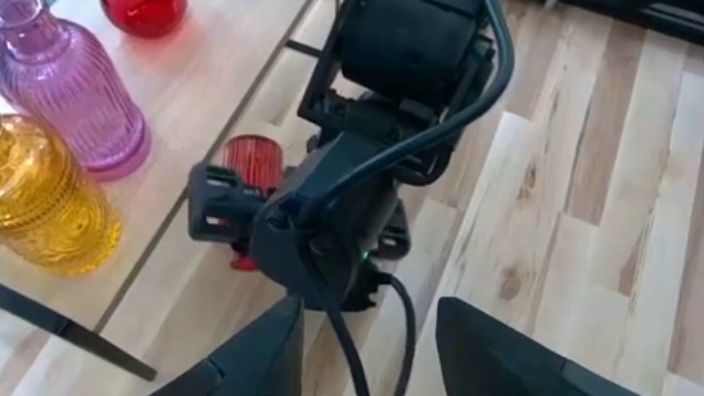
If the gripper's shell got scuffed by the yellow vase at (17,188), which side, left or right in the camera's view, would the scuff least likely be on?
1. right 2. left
1

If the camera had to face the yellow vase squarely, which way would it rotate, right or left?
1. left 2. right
1

